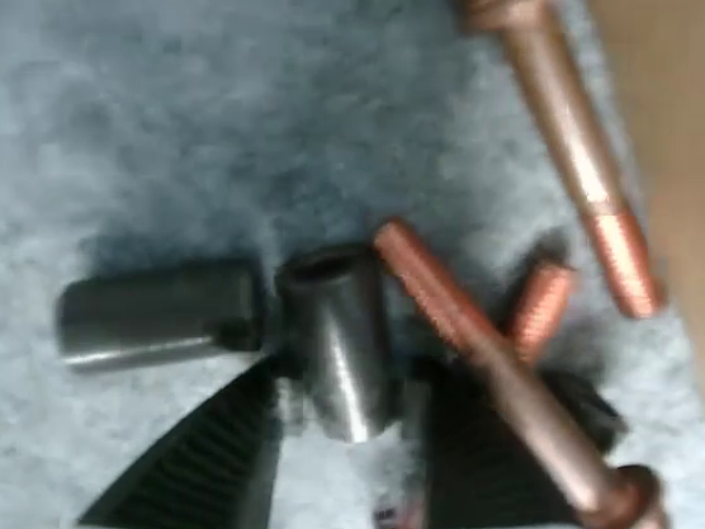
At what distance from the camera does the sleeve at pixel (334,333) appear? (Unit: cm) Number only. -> 9.8
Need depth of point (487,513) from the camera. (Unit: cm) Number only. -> 8.2
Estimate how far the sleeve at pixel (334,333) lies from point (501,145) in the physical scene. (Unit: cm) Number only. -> 4.3
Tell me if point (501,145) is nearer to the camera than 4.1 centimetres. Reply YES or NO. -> NO
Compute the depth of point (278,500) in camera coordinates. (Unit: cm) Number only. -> 12.9
